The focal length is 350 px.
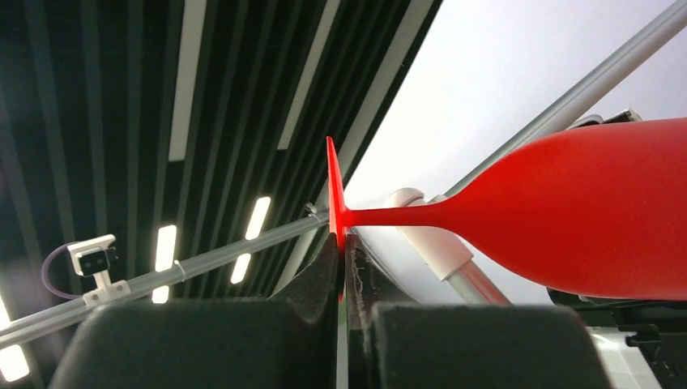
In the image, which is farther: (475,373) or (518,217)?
(518,217)

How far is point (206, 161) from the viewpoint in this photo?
210.6 cm

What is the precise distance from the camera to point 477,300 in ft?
0.696

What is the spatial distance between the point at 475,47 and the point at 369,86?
195.6 centimetres

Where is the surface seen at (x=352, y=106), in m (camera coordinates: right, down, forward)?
(0.038, -0.683, 2.607)

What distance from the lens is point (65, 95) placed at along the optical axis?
137.1cm

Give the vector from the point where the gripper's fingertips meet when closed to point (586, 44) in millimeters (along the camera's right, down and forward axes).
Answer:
(385, -266, 407)

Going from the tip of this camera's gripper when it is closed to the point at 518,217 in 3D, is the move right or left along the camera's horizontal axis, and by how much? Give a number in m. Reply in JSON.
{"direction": "right", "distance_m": 0.067}

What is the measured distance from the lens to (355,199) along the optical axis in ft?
3.359

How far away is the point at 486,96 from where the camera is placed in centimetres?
68.9

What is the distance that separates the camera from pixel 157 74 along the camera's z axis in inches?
61.79

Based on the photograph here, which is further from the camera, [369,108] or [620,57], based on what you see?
[369,108]

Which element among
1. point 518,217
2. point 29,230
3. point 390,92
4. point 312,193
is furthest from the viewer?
point 312,193

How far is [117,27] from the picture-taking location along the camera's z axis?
1344 millimetres

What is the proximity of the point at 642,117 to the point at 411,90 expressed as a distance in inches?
16.98

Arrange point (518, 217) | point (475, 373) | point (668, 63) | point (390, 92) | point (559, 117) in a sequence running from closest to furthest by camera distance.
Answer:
point (475, 373), point (518, 217), point (559, 117), point (668, 63), point (390, 92)

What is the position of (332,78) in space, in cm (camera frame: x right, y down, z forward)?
(-9.3, -78.0, 227.2)

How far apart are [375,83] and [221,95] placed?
1175mm

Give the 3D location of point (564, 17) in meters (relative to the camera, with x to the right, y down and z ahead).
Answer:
(0.356, -0.297, 0.568)

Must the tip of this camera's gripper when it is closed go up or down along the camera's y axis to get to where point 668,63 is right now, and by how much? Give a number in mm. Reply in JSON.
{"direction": "up", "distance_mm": 210}

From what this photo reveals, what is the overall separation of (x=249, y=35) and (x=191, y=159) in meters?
0.764

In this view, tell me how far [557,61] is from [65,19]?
1539 mm

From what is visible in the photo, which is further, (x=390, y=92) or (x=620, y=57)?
(x=390, y=92)

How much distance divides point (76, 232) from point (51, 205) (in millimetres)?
235

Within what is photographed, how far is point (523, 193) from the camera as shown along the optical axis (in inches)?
5.35

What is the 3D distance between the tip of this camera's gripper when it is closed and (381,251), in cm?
84.2

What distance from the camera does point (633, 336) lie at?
0.318 meters
